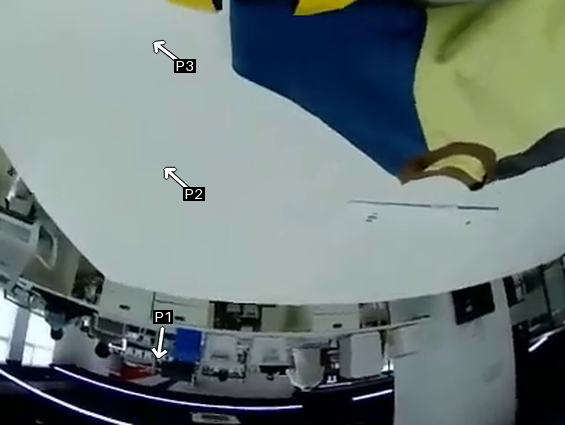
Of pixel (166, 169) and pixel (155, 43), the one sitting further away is pixel (166, 169).
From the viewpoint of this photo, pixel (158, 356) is 475.1 centimeters away.
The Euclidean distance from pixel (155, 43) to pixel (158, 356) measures 590.3 centimeters.
